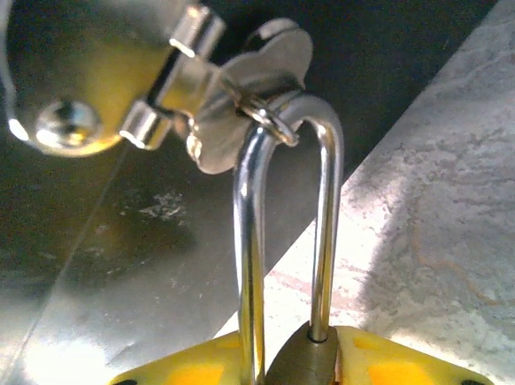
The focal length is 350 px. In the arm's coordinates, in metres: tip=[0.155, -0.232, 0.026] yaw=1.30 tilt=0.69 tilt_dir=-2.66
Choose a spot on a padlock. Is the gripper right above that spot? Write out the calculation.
Padlock: pixel (303, 362)
Where the gripper would land: (292, 342)
Gap right in the image ~ 0.010 m
Gap up in the image ~ 0.002 m
Image right, in the arm's axes = (cos(yaw), sin(yaw)) = (cos(1.30), sin(1.30)) = (0.267, 0.964)
Image up, in the arm's axes = (-sin(yaw), cos(yaw)) = (-0.964, 0.267)
Move = gap right * image right + gap up * image up = 0.010 * (0.267, 0.964) + 0.002 * (-0.964, 0.267) = (0.001, 0.010) m
New position = tip + move = (0.155, -0.232) + (0.001, 0.010) = (0.156, -0.222) m
Length of the move = sqrt(0.001**2 + 0.010**2) = 0.010 m
Lined up (within 0.02 m)? 0.010 < 0.02, so yes
